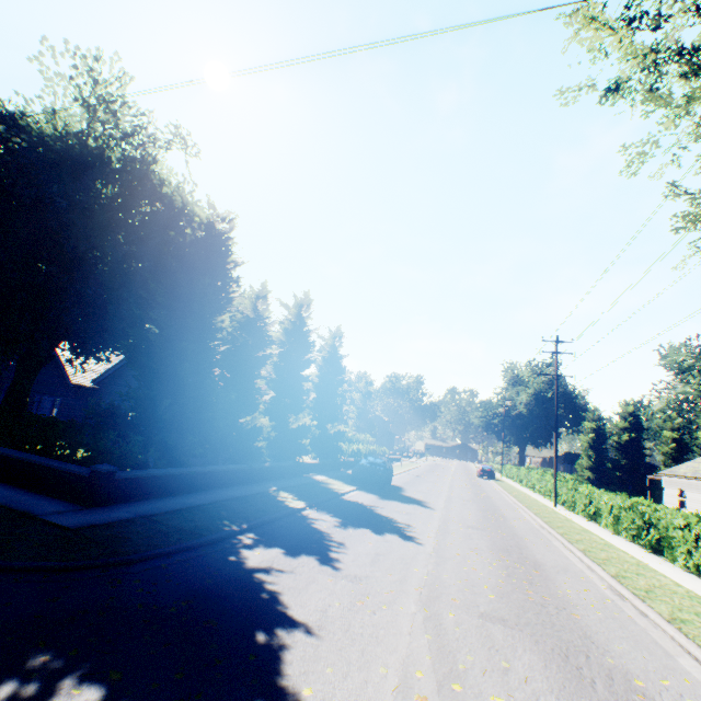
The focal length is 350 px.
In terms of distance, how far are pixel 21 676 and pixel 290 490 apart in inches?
461

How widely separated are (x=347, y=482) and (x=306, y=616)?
49.4 ft

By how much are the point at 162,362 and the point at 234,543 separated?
6.84 metres

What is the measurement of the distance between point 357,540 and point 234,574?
4.04 m

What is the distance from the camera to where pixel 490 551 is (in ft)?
33.6

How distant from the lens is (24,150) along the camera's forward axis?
9539mm

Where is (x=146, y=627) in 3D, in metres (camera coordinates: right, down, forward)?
(-2.51, 3.40, 4.31)

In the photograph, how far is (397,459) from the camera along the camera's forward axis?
51.4 m

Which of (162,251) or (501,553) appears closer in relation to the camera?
(501,553)

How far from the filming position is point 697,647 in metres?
5.85

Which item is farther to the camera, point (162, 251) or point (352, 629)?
point (162, 251)

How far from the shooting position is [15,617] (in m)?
4.12

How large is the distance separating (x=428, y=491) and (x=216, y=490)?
14.4 m

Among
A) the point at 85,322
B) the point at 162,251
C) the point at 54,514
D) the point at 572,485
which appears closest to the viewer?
the point at 54,514

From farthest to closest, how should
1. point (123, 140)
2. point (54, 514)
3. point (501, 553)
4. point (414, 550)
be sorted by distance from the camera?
1. point (123, 140)
2. point (501, 553)
3. point (414, 550)
4. point (54, 514)

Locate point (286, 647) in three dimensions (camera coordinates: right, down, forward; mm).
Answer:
(-790, 3666, 4320)

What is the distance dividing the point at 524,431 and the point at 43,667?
72.7 metres

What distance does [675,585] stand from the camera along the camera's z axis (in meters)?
9.31

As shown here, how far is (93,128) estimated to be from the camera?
1202 centimetres

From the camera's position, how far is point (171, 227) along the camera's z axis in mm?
15523

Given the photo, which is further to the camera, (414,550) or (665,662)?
(414,550)

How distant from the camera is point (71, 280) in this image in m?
12.5

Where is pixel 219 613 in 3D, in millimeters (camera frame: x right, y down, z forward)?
(-1807, 3637, 4840)
